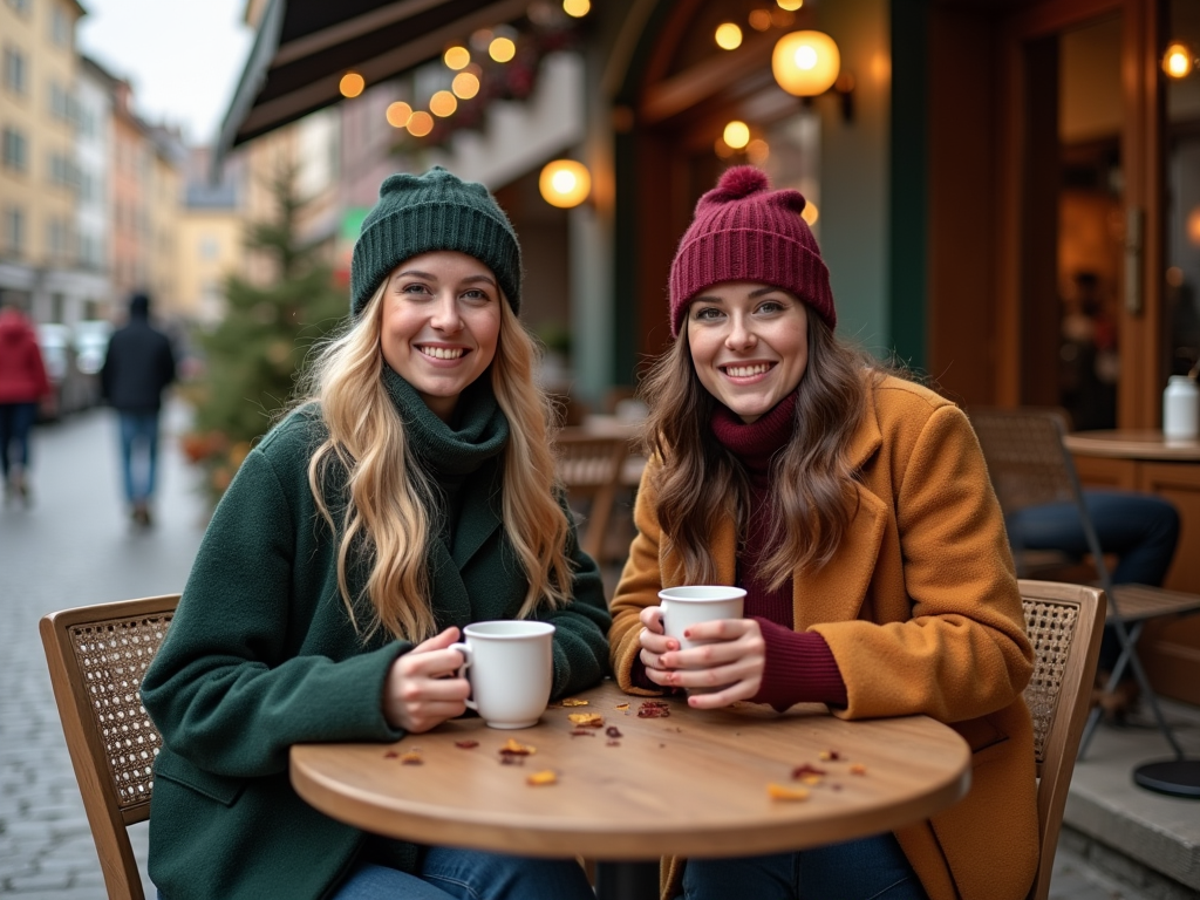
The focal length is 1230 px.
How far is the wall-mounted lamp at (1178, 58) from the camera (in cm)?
519.5
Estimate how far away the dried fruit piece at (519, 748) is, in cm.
169.4
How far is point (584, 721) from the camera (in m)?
1.888
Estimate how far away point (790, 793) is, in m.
1.489
